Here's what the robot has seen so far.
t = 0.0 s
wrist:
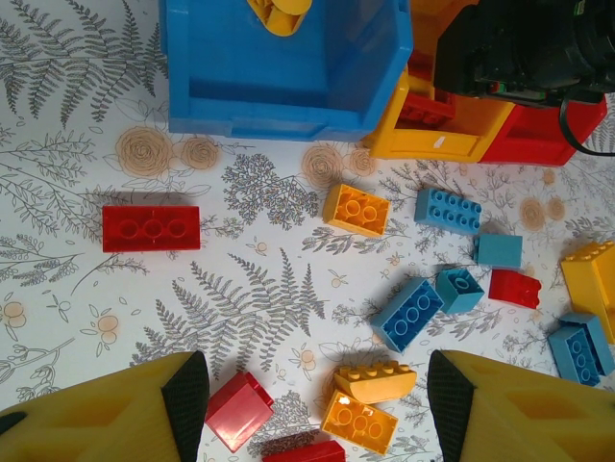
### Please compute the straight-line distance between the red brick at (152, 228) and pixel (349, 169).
Roughly 178 mm

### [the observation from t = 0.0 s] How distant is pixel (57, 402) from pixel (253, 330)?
Roughly 240 mm

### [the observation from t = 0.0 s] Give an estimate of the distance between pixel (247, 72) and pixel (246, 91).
Roughly 17 mm

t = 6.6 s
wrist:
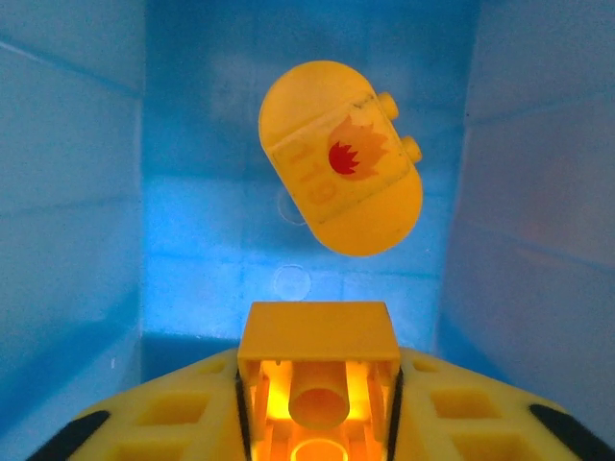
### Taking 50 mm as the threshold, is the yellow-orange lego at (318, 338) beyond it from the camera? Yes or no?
Yes

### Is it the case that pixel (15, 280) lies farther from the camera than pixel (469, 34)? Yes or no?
No

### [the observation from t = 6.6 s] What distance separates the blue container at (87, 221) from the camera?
Roughly 116 mm

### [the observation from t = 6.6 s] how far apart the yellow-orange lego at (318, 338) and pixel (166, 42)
Roughly 125 mm

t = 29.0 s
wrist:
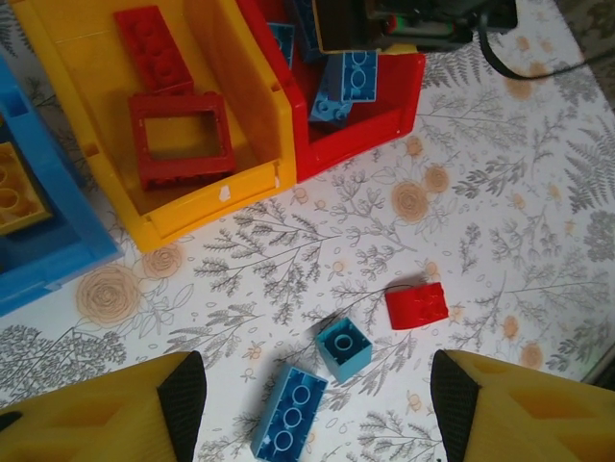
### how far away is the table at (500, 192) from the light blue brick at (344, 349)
Roughly 243 mm

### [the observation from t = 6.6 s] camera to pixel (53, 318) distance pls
Roughly 104 mm

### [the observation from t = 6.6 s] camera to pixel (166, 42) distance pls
Roughly 141 mm

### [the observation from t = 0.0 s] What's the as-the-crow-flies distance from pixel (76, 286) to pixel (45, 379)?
Roughly 64 mm

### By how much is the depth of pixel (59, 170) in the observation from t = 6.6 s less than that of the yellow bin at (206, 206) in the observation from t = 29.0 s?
148 mm

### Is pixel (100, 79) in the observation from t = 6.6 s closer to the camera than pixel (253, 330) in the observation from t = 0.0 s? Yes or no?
Yes

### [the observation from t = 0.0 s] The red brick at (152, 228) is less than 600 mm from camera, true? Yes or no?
Yes

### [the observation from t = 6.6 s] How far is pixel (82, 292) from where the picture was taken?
Roughly 116 mm

